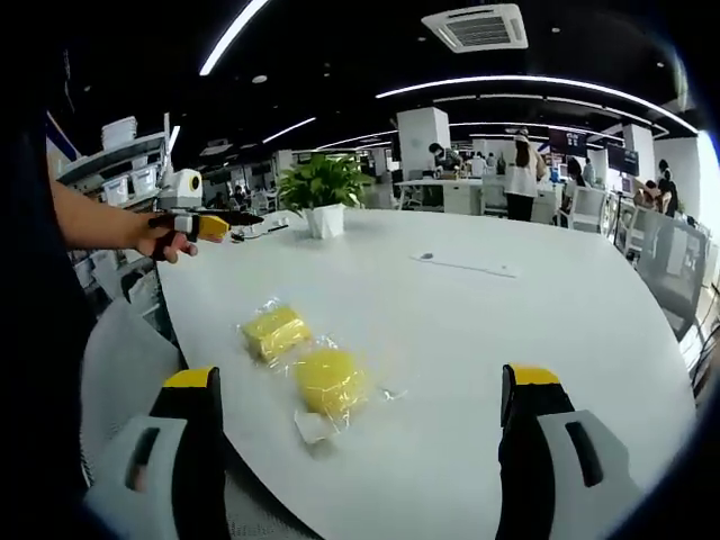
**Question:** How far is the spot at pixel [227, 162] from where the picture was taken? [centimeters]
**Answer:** It's roughly 535.4 centimeters from the lens.

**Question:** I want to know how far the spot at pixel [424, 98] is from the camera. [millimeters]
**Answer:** Roughly 4371 millimeters from the viewpoint.

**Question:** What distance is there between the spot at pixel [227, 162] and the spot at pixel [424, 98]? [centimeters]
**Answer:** That's roughly 535.4 centimeters.

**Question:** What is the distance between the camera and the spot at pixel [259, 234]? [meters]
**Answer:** Its depth is about 1.168 meters.

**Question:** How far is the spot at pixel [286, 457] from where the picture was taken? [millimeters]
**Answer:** I'd estimate 179 millimeters.

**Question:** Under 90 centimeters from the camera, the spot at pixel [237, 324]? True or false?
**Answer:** true

